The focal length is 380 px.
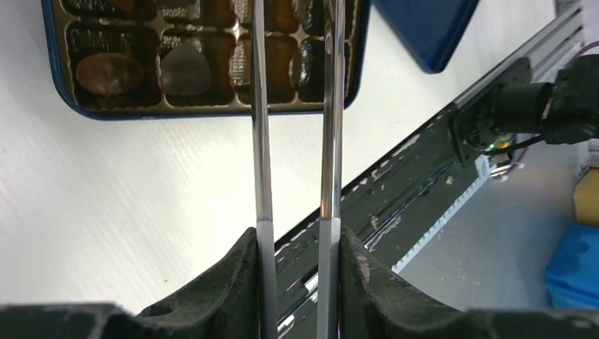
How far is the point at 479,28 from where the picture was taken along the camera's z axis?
465 millimetres

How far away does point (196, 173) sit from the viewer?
27.8cm

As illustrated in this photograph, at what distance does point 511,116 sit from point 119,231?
17.59 inches

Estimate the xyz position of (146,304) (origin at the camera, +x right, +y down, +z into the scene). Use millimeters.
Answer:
(-110, 97, 266)

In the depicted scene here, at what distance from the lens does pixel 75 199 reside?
23.4 centimetres

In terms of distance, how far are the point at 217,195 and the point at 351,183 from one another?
0.14 metres

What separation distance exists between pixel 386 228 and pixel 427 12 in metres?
0.23

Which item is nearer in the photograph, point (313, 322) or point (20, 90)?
point (20, 90)

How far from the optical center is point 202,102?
224 mm

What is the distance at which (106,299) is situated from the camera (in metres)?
0.25

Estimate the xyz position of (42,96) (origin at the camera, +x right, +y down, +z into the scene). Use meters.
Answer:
(-0.149, -0.042, 0.220)

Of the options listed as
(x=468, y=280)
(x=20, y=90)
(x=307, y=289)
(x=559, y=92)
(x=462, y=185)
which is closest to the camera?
(x=20, y=90)

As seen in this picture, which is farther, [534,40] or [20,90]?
[534,40]

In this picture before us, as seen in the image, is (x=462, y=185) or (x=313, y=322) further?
(x=462, y=185)

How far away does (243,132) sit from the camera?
0.971 ft

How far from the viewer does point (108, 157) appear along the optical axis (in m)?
0.24

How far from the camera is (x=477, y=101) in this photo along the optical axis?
1.528ft

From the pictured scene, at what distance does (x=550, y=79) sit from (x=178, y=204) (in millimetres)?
605

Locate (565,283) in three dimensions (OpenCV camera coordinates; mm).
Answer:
(462, 198, 632)

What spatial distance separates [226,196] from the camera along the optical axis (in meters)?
0.29

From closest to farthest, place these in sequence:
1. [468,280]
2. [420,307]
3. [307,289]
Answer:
[420,307]
[307,289]
[468,280]

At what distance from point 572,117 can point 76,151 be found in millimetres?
459

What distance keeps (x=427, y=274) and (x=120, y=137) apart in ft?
1.23
